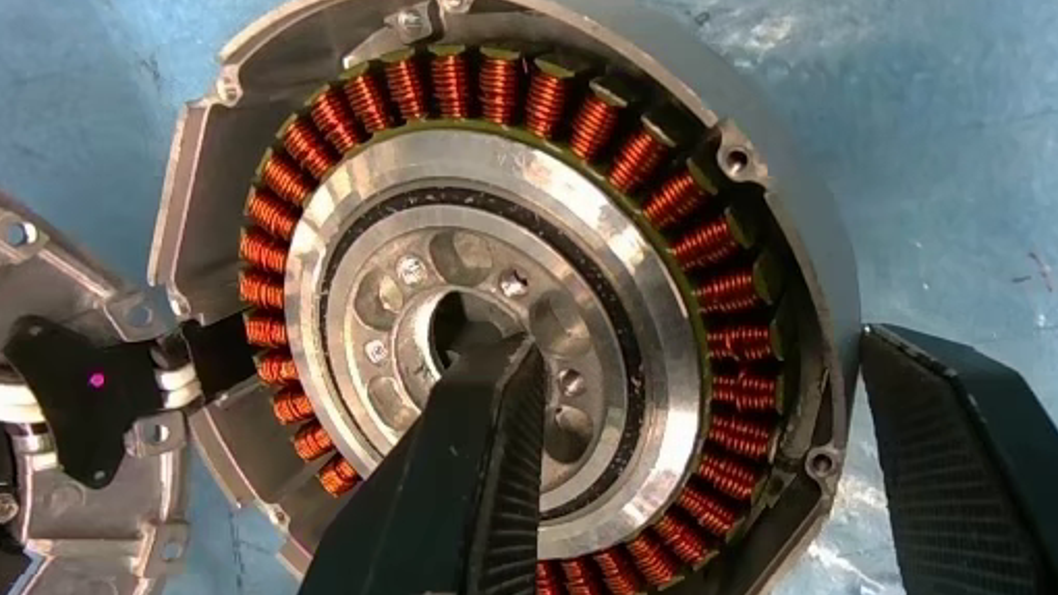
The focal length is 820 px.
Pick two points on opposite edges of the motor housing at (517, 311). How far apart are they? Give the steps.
Real span ~ 9.6 cm
Edge pixels: (175, 142), (839, 471)
Span in the image = sqrt((839 - 175)**2 + (471 - 142)**2) = 741 px
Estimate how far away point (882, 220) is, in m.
0.13
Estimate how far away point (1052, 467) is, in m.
0.07
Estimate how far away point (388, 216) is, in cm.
10.1
